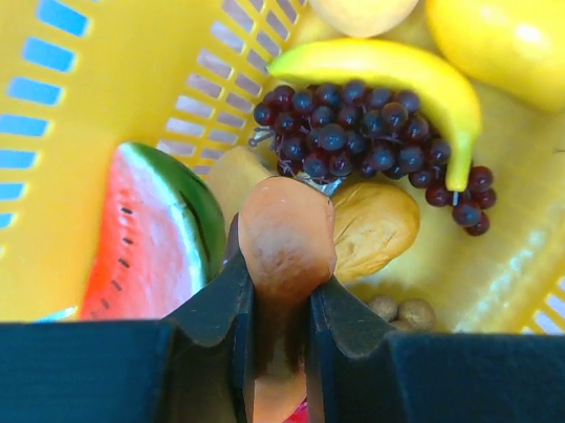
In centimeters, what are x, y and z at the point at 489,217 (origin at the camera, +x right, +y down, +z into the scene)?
(15.2, 0.4, 29.8)

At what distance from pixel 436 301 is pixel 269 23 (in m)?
0.246

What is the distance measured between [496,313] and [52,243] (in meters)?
0.298

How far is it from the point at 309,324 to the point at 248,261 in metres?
0.022

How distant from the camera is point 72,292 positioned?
0.252m

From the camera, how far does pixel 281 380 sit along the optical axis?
113 millimetres

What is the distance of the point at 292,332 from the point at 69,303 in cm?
20.3

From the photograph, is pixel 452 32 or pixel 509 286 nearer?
pixel 452 32

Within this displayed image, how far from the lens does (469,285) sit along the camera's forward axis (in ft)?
1.003

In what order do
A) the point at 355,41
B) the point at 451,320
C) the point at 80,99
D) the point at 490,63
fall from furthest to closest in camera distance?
the point at 355,41 → the point at 490,63 → the point at 80,99 → the point at 451,320

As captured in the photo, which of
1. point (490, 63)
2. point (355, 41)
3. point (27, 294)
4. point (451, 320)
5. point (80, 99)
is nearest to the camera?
point (451, 320)

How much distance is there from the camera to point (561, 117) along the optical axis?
0.913 feet

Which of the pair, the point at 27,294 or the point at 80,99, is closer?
the point at 80,99

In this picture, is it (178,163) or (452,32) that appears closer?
(178,163)

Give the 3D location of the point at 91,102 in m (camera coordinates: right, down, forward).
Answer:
(-0.089, -0.051, 0.190)

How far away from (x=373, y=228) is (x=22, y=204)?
0.655 ft

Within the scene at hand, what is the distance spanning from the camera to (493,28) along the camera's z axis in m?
0.238

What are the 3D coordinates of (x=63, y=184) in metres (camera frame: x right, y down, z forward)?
(-0.109, -0.013, 0.203)

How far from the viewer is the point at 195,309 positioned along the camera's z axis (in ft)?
0.277

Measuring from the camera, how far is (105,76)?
189mm

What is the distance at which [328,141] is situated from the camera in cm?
26.6

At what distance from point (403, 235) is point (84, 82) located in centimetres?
20.5

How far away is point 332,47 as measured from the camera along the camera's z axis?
0.287 m
